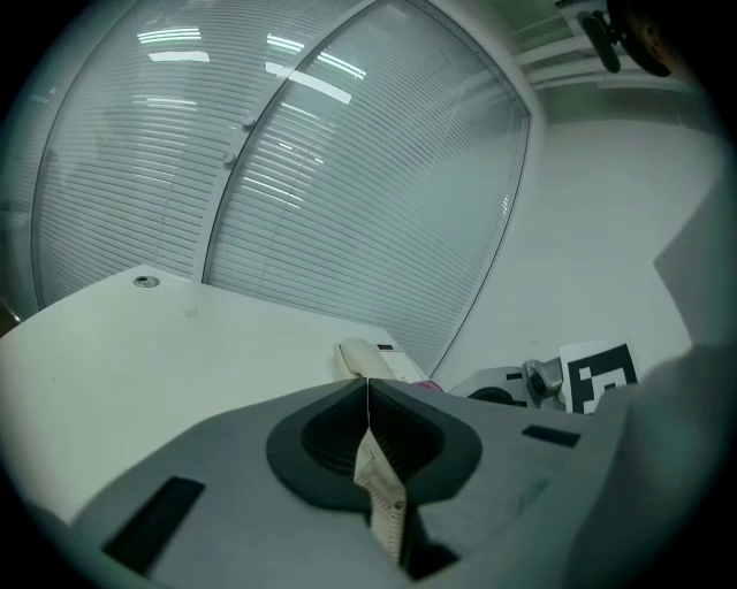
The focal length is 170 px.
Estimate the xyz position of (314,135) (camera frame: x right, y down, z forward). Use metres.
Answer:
(-0.154, -0.436, 0.371)

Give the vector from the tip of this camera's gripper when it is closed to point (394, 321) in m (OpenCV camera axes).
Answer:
(0.090, 0.068, 0.588)

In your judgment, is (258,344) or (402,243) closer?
(258,344)

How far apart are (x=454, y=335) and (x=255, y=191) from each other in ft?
3.367

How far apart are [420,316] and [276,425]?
748 millimetres

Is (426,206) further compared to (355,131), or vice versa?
(426,206)

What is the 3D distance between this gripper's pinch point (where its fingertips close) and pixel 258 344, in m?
0.301

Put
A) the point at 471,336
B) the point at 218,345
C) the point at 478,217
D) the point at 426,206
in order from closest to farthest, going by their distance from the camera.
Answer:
the point at 218,345, the point at 426,206, the point at 478,217, the point at 471,336

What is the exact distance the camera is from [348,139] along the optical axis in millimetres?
407

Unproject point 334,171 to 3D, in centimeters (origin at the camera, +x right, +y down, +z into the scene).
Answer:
(-10.2, -34.3, 43.2)

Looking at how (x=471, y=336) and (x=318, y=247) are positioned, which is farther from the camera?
(x=471, y=336)

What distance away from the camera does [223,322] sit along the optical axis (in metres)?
0.296

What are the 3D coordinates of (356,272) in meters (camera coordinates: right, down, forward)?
(-0.046, -0.065, 0.564)

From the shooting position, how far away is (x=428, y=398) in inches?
2.86

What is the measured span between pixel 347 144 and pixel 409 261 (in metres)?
0.437

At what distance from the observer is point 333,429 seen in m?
0.065

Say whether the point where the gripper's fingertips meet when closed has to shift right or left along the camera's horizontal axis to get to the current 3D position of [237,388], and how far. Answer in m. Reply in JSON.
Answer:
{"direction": "left", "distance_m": 0.197}

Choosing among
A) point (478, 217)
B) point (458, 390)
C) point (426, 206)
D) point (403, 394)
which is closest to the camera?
point (403, 394)

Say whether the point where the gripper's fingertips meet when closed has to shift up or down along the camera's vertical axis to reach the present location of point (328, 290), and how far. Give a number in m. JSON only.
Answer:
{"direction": "up", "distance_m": 0.058}

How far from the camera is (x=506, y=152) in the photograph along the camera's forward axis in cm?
62.2

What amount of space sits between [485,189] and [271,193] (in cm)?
86.2

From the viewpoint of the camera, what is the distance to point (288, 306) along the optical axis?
1.708ft

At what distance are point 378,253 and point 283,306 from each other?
1.122 feet

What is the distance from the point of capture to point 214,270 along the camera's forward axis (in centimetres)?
39.6

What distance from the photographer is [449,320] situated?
0.838m

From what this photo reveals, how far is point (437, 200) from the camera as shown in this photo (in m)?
0.581

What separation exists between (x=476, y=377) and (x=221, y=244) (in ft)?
2.017
